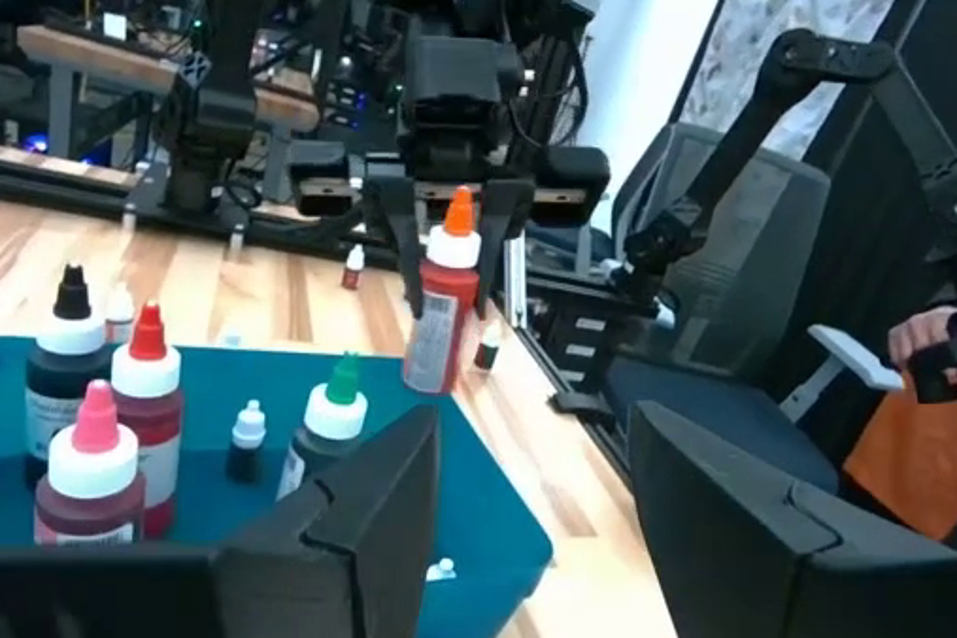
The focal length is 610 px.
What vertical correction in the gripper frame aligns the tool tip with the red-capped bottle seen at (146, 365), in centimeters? down 5.4 centimeters
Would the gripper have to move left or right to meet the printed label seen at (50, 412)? left
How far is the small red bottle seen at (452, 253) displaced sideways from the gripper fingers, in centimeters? left 2.8 centimeters
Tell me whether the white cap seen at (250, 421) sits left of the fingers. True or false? true
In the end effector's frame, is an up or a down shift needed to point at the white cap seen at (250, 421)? down
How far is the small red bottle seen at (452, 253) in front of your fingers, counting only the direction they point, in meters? 0.222 meters
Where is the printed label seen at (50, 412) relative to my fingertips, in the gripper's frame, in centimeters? left 22.1 centimeters / down 8.4 centimeters / forward 16.4 centimeters
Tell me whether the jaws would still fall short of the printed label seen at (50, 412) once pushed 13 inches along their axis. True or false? false
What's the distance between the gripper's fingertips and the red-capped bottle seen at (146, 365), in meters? 0.229 meters
